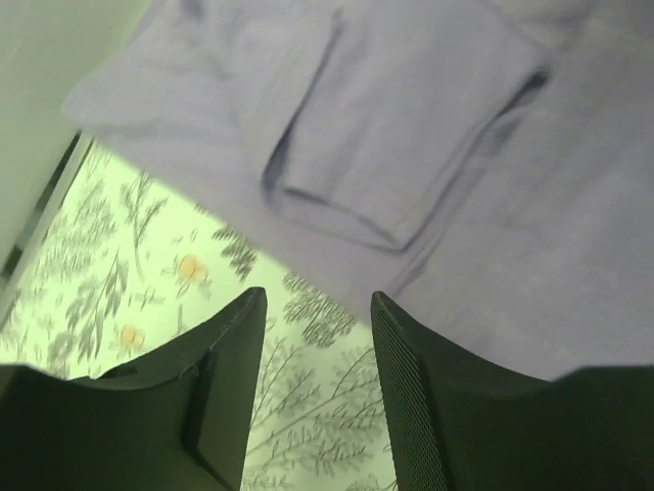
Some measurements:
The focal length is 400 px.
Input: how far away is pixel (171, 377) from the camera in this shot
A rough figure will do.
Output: 7 cm
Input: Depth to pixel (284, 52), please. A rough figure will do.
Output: 23 cm
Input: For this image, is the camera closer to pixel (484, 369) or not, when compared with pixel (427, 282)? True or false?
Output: True
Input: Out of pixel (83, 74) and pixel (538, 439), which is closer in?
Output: Pixel (538, 439)
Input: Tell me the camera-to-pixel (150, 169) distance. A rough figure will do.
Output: 25 cm
